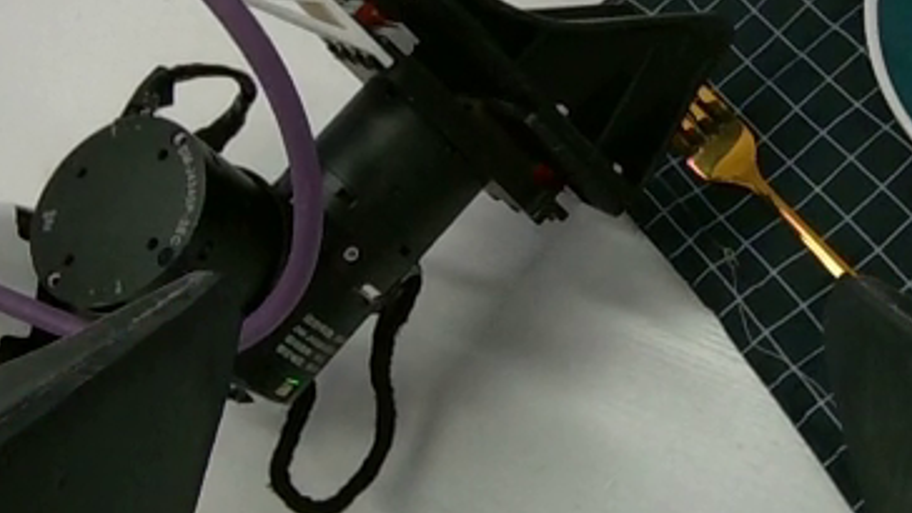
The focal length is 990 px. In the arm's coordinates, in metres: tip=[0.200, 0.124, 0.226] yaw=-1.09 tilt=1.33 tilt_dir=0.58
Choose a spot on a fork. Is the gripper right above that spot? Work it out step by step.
Fork: pixel (715, 141)
Spot straight below the gripper: (807, 481)
Gap right in the image ≈ -0.019 m
Gap up in the image ≈ 0.130 m
Image right, in the arm's axes = (cos(yaw), sin(yaw)) = (cos(-1.09), sin(-1.09)) = (0.462, -0.887)
Image up, in the arm's axes = (-sin(yaw), cos(yaw)) = (0.887, 0.462)
Move = gap right · image right + gap up · image up = -0.019 · (0.462, -0.887) + 0.130 · (0.887, 0.462) = (0.107, 0.077) m
New position = tip + move = (0.200, 0.124) + (0.107, 0.077) = (0.307, 0.201) m
Length of the move = √(0.107² + 0.077²) = 0.132 m
Lined up (within 0.02 m)? 0.132 ≥ 0.02, so no
